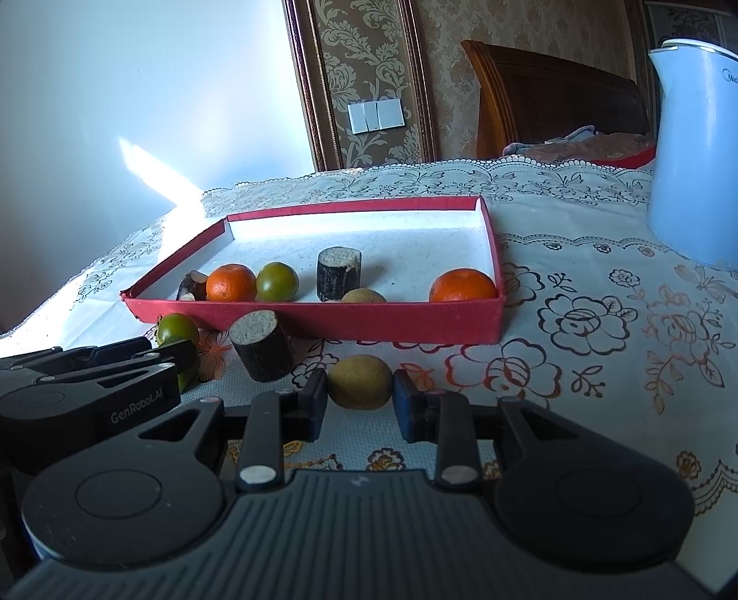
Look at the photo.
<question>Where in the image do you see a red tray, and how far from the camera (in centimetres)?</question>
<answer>x=322, y=320, 22 cm</answer>
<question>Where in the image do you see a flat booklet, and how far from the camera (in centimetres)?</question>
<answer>No flat booklet visible.</answer>
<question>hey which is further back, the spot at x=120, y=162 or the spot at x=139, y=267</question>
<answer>spot at x=120, y=162</answer>
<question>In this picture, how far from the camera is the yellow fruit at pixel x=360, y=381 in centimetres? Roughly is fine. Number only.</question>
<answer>13</answer>
